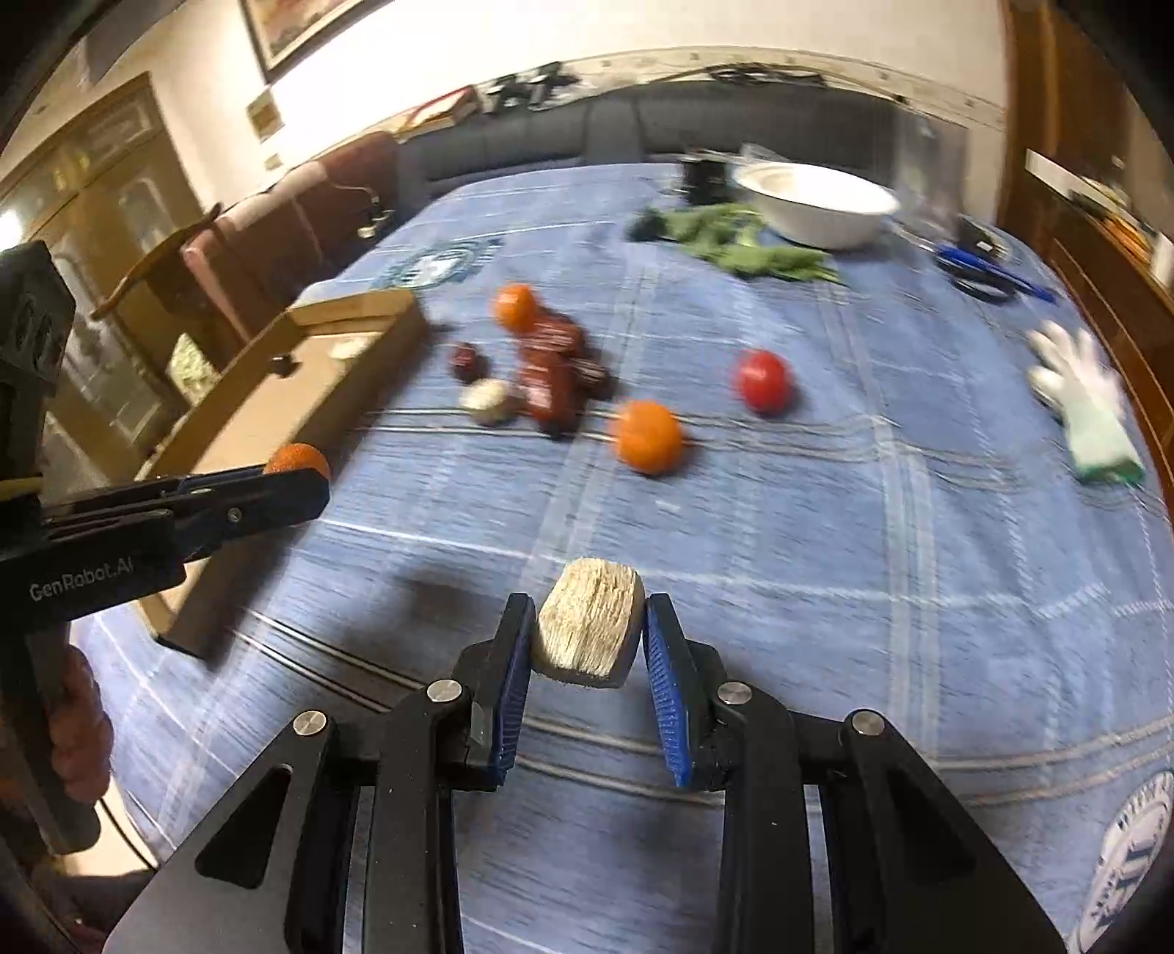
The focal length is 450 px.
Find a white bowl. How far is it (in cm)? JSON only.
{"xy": [817, 207], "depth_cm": 25.9}
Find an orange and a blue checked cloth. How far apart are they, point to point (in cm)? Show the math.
Orange: pixel (650, 439), depth ≈ 19.0 cm
Blue checked cloth: pixel (902, 548), depth ≈ 15.5 cm
Offset in the image plane ≈ 11.6 cm
Depth offset = 19.0 - 15.5 = 3.5 cm
Total distance = √(offset in the image plane² + depth offset²) = √(11.6² + 3.5²) = 12.1 cm
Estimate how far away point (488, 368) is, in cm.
27.6
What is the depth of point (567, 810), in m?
0.124
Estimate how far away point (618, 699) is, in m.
0.147
